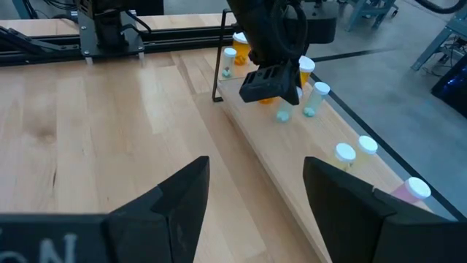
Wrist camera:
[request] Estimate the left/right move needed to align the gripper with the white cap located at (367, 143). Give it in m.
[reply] 0.173 m right
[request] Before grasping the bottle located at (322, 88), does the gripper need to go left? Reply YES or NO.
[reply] NO
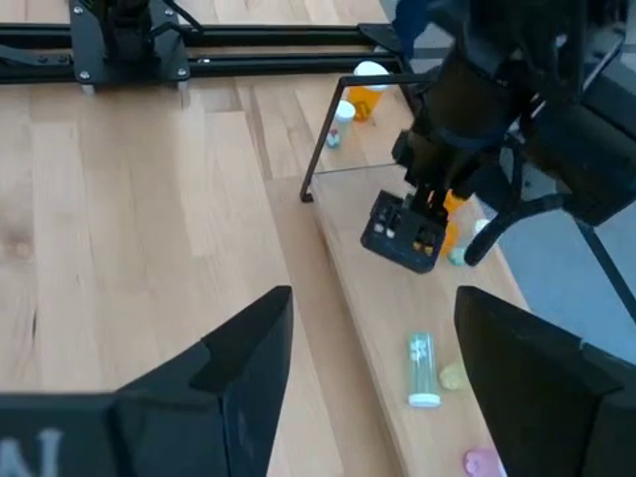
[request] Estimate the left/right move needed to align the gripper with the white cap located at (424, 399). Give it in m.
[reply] 0.076 m right
